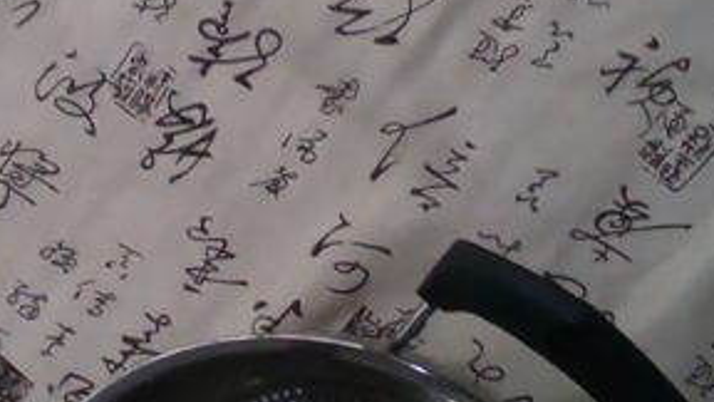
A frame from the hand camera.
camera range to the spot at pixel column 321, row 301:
21.1 inches.
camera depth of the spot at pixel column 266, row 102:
21.0 inches.
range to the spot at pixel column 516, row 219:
20.3 inches.
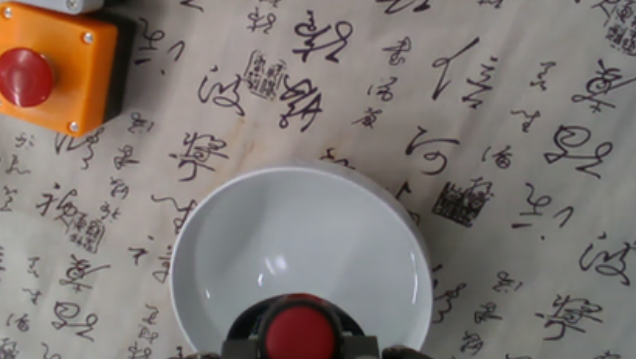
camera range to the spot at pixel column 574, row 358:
21.5 inches.
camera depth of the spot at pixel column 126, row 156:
22.0 inches.
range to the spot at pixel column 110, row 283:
23.6 inches.
